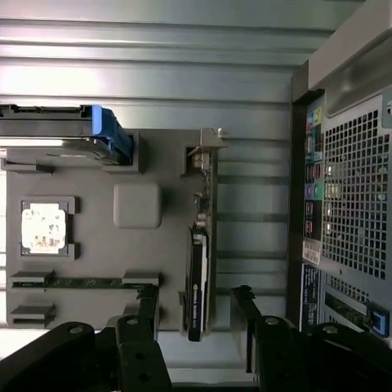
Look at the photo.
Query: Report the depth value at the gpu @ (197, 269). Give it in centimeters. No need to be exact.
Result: Depth: 26 cm.
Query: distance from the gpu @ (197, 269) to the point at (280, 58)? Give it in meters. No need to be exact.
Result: Just about 0.24 m.
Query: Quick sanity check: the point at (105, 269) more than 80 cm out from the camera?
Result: no
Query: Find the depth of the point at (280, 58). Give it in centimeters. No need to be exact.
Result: The depth is 35 cm.
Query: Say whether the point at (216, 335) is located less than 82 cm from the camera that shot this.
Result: yes
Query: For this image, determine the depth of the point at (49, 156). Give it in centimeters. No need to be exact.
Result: Close to 23 cm.
